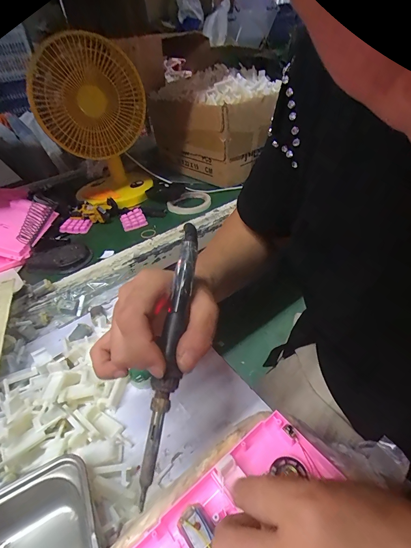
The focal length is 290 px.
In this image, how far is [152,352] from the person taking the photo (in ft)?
0.617

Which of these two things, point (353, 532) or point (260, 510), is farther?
point (260, 510)

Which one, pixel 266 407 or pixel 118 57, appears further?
pixel 118 57

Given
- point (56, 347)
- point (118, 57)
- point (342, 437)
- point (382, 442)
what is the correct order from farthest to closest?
1. point (118, 57)
2. point (56, 347)
3. point (342, 437)
4. point (382, 442)

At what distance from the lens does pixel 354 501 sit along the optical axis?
142 mm

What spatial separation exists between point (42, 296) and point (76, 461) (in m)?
0.276

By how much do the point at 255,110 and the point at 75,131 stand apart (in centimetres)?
38.9

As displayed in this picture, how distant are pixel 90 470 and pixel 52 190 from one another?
76.2cm

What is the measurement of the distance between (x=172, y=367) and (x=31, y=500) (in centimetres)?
18.7

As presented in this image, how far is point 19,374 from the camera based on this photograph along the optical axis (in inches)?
13.07

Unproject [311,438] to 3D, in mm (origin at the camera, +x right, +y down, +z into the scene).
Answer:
(86, 135, 241)

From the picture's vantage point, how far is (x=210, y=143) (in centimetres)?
70.9

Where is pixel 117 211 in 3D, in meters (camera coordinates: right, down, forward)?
(-0.200, -0.142, 0.670)

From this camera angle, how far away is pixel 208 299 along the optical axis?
231 millimetres

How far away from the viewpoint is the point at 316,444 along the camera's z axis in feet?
0.774

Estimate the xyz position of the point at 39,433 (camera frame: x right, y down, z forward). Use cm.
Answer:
(-15.8, 15.2, 28.0)

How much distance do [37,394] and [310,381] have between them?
31.8 cm

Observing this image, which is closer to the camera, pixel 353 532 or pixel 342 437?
pixel 353 532

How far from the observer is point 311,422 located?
345 mm

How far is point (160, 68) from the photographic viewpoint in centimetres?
178.5

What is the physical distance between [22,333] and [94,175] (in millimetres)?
604

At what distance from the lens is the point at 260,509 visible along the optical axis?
0.160m

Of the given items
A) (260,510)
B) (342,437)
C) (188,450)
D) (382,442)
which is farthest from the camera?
(342,437)
